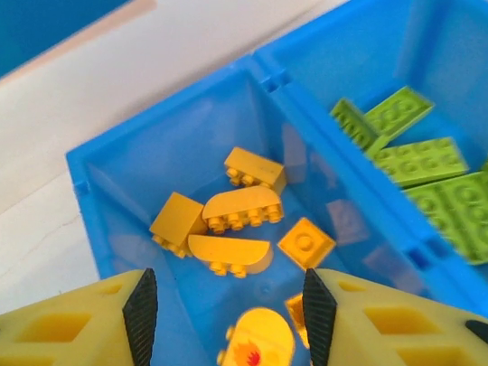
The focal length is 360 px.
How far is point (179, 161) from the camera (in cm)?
29.2
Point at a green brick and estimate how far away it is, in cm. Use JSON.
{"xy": [428, 160], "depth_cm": 27.8}
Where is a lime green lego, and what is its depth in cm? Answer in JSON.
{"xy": [405, 107], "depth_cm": 32.3}
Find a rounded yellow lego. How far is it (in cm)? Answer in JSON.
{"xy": [262, 344], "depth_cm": 22.8}
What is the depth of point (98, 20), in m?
0.299
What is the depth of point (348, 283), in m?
0.080
